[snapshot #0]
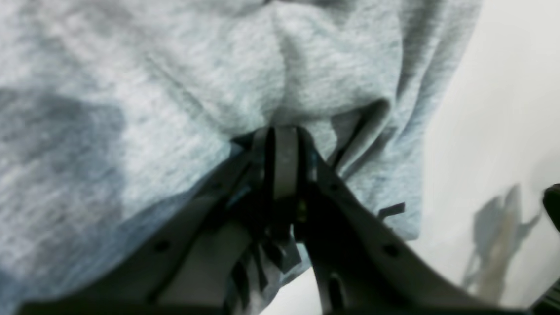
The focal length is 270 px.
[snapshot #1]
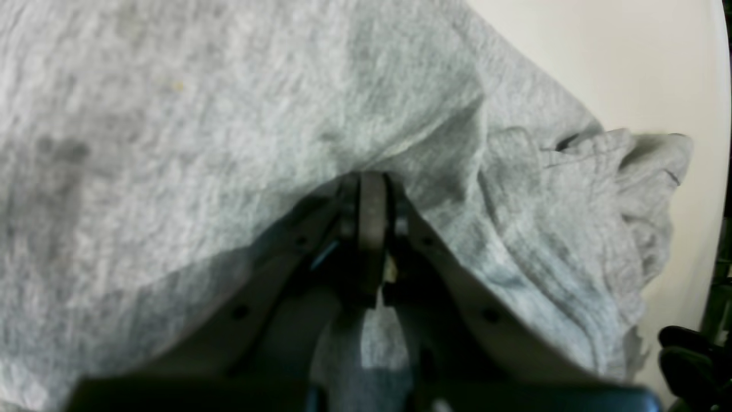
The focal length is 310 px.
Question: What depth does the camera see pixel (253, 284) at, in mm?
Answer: 70 mm.

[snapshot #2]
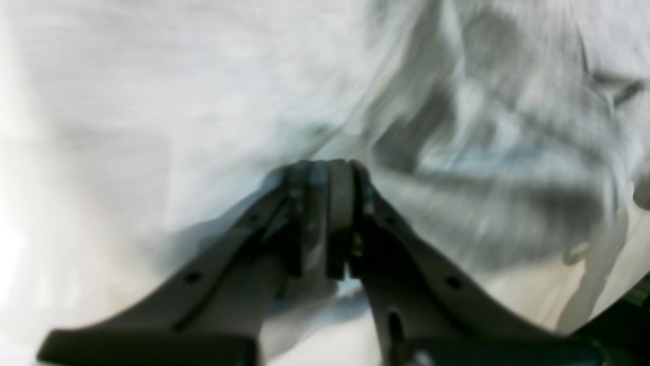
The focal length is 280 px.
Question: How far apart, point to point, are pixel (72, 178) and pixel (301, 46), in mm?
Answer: 98 mm.

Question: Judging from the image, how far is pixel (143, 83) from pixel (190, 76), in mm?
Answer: 15 mm.

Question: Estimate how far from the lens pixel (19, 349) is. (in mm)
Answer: 103 mm.

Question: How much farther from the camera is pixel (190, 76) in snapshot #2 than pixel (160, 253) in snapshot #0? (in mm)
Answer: 40 mm.

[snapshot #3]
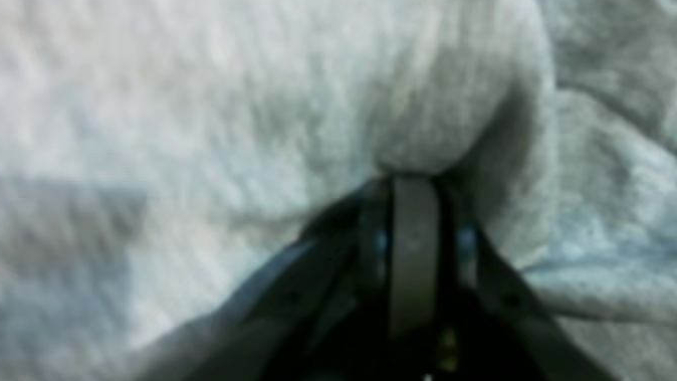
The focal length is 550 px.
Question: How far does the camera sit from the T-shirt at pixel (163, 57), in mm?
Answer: 96 mm.

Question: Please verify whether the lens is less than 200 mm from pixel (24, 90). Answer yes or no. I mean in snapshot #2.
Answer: Yes.

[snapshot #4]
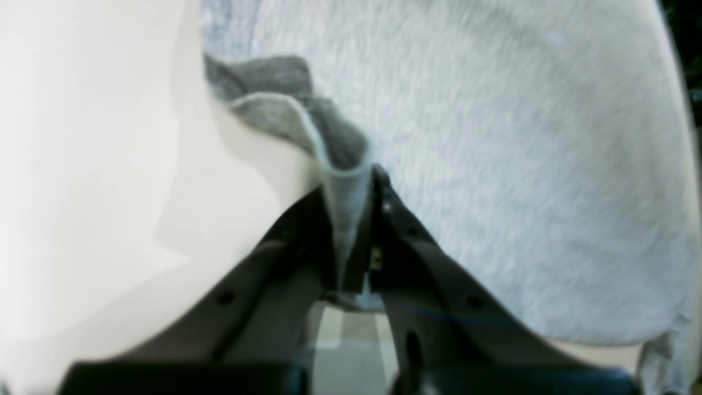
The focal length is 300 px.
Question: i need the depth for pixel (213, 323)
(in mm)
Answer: 56 mm.

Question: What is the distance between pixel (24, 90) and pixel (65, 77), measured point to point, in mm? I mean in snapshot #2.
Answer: 12 mm.

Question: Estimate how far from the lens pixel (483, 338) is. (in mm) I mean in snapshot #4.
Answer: 54 mm.

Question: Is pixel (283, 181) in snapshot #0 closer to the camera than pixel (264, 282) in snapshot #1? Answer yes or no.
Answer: No.

